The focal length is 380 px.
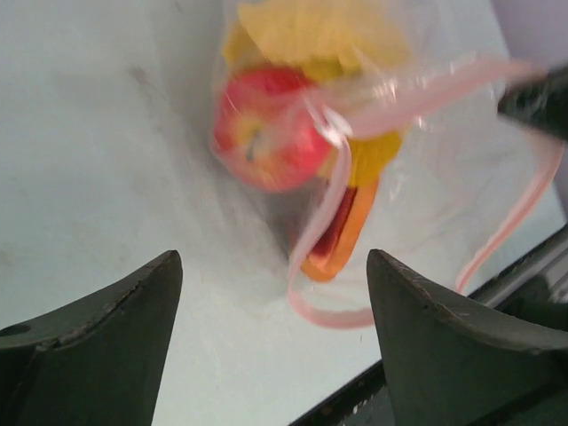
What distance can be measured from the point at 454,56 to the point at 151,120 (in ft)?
1.439

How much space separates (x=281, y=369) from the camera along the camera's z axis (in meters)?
0.277

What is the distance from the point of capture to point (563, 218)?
0.608m

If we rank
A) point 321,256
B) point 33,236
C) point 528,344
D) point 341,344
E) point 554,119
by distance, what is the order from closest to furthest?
point 528,344 < point 554,119 < point 33,236 < point 321,256 < point 341,344

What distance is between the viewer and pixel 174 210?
0.839ft

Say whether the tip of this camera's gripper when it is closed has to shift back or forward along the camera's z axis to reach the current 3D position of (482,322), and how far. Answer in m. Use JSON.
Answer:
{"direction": "back", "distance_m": 0.070}

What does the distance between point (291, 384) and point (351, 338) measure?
0.225 feet

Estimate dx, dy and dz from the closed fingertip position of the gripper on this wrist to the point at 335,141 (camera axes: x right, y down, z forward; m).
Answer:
(0.028, -0.052, 0.032)

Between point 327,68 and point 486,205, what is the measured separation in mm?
369

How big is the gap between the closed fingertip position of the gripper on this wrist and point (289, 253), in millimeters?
151

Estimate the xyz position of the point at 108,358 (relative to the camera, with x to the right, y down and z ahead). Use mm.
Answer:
(-39, 33, 84)

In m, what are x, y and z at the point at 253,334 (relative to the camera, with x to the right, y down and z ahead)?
(-0.022, 0.086, 0.271)

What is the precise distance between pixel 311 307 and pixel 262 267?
0.055 meters

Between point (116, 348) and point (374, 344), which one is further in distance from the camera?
point (374, 344)

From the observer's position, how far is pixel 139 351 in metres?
0.103

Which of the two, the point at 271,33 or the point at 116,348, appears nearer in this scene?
the point at 116,348

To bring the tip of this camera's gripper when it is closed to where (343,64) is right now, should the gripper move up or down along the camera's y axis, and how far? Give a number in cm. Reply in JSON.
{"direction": "up", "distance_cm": 9.7}

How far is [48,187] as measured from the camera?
0.710ft

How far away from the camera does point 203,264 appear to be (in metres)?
0.260

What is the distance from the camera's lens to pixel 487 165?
0.506m

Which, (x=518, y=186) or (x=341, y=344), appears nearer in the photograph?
(x=341, y=344)

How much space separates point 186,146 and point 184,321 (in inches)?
4.71

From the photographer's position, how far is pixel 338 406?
0.299m

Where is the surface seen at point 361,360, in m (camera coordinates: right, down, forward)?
(0.065, 0.125, 0.321)

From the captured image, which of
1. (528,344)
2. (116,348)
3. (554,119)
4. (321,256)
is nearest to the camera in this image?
(528,344)

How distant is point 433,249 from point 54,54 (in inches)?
14.68

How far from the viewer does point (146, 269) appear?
0.120 m
